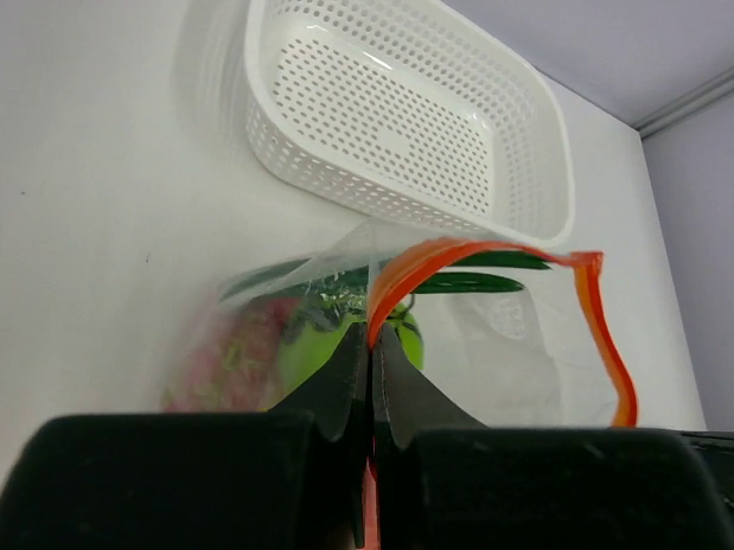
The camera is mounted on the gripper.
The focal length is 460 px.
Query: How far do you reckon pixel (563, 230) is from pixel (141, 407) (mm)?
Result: 397
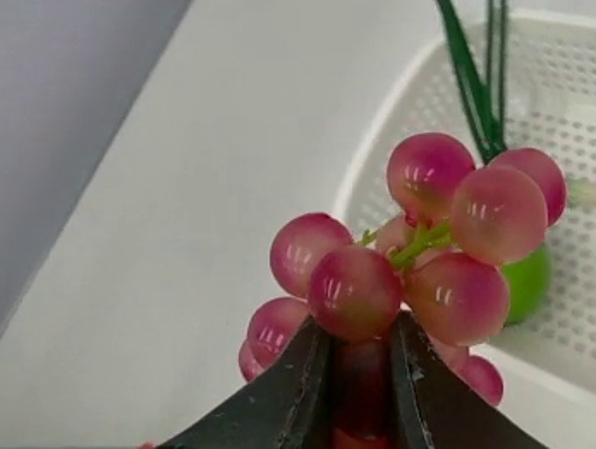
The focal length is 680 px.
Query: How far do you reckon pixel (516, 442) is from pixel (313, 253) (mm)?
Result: 74
